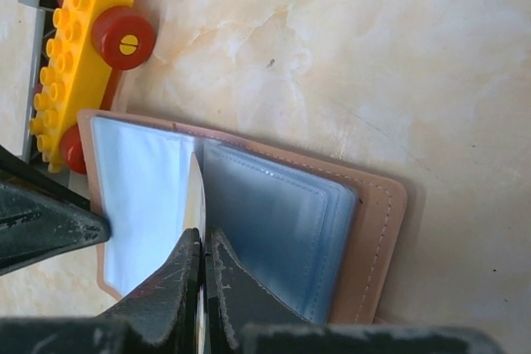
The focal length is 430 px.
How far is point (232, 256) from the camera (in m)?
0.112
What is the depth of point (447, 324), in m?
0.112
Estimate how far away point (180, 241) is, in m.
0.127
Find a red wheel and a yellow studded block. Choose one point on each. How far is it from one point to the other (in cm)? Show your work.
Red wheel: at (124, 36), depth ≈ 19.3 cm
Yellow studded block: at (77, 74), depth ≈ 20.7 cm
Gap across the image ≈ 2.9 cm
Depth gap = 20.7 - 19.3 = 1.4 cm
Total distance = √(gap across the image² + depth gap²) = √(2.9² + 1.4²) = 3.2 cm
